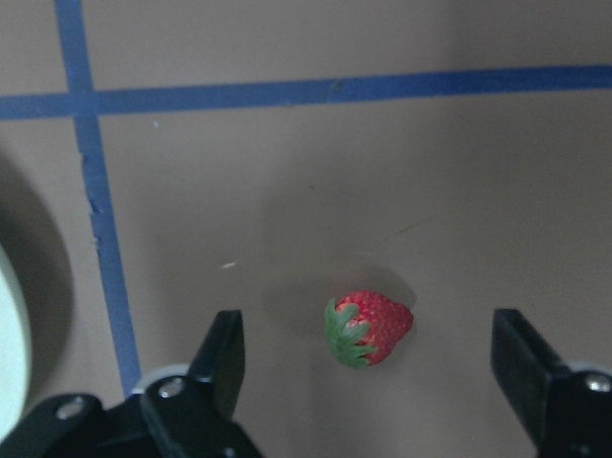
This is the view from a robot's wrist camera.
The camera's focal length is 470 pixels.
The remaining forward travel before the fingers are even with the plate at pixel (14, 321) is 0.02 m.
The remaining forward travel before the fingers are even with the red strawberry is 0.03 m.
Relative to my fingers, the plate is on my left.
